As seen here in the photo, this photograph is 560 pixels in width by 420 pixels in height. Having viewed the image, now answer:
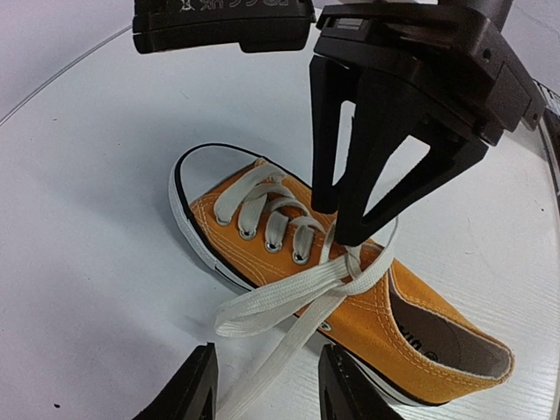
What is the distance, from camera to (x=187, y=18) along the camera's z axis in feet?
0.217

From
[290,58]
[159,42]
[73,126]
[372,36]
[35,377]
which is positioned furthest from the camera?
[290,58]

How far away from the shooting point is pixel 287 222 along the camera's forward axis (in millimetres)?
166

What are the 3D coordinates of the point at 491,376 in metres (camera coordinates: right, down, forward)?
(0.105, 0.082, 0.107)

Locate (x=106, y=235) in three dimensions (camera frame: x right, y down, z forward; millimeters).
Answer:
(-136, 20, 208)

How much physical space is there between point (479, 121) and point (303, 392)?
0.173 m

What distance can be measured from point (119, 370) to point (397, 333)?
0.170 m

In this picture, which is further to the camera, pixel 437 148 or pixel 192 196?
pixel 192 196

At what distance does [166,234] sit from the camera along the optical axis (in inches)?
8.41

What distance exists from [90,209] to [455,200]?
0.330m

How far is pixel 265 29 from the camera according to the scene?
74 mm

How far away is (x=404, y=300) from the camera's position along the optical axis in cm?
15.1

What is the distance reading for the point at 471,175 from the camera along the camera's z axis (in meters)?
0.276

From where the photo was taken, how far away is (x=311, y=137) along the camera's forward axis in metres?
0.280

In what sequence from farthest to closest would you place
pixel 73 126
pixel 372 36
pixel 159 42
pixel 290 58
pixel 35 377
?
pixel 290 58 → pixel 73 126 → pixel 35 377 → pixel 372 36 → pixel 159 42

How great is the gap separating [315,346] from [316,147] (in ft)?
0.407

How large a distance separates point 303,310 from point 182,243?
4.18 inches

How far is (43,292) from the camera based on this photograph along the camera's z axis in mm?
175

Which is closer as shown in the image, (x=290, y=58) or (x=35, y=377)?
(x=35, y=377)

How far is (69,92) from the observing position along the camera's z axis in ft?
1.004

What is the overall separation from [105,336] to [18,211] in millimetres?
161

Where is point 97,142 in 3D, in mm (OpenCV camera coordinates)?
(-185, -68, 260)

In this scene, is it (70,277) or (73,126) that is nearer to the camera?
(70,277)
